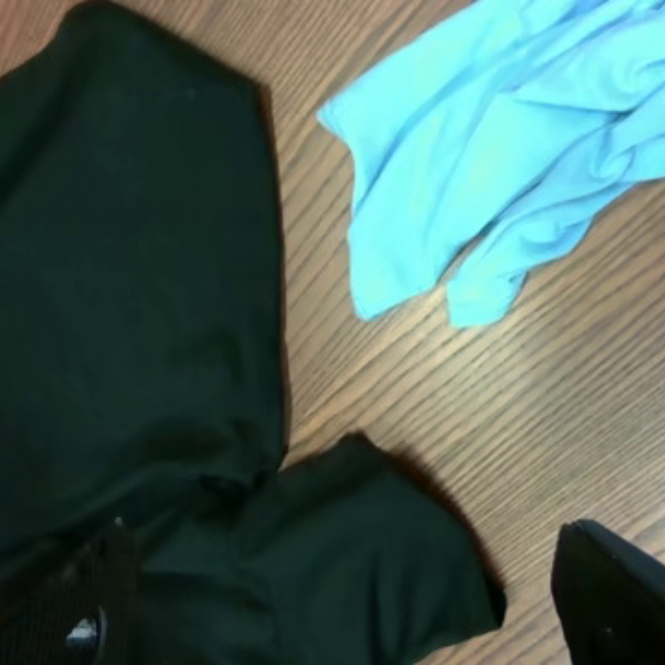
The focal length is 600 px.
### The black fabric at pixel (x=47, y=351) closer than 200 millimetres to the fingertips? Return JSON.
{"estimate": false}

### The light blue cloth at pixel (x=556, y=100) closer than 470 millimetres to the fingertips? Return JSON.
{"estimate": true}

